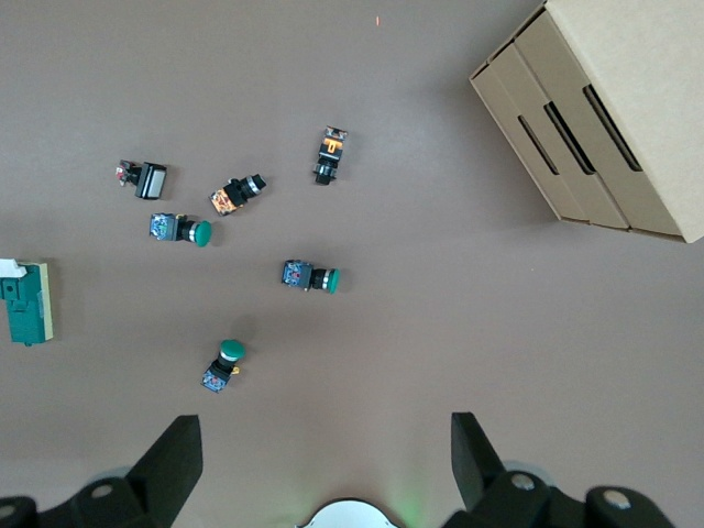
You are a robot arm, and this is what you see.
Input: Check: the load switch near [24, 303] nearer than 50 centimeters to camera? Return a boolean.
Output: False
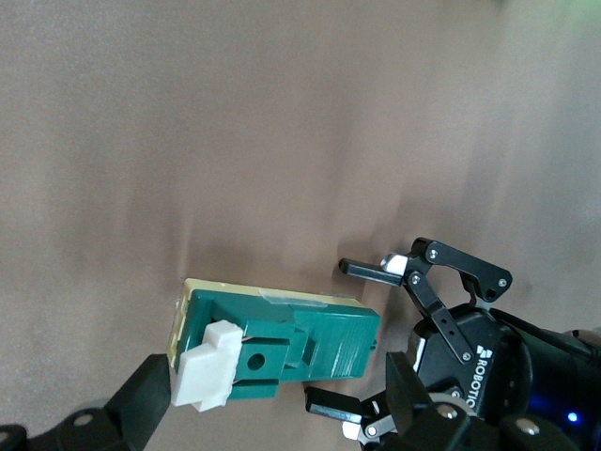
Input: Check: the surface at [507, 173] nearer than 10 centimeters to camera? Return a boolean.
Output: False
